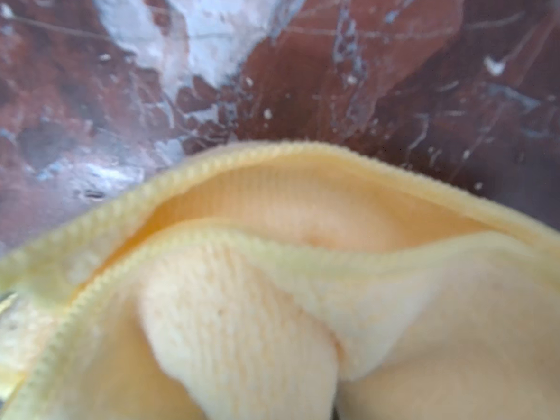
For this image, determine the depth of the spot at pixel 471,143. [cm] The camera is 7.5 cm from the spot at pixel 471,143.
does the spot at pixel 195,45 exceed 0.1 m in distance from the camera No.
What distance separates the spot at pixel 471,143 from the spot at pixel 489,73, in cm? It's about 1.5 cm.
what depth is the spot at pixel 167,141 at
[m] Looks like 0.077 m.
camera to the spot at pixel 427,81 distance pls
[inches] Maybe 2.7 in.
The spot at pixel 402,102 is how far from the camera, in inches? 2.8 in.
